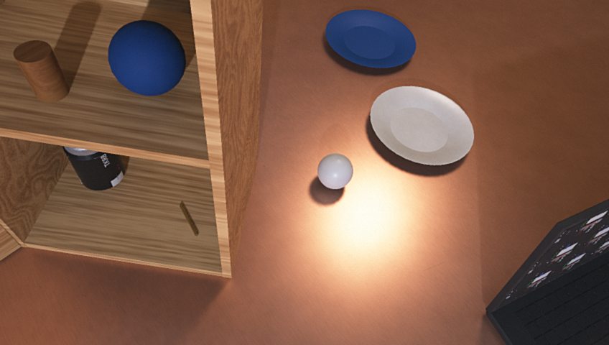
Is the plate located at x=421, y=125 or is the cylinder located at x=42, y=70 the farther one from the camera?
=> The plate
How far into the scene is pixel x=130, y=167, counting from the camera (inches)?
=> 25.8 in
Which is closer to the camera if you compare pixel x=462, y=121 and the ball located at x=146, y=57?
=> The ball located at x=146, y=57
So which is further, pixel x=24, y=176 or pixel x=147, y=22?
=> Pixel x=24, y=176
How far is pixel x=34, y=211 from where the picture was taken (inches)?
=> 22.9 in
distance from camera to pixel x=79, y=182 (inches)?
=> 24.8 in
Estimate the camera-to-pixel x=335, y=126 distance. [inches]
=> 30.3 in
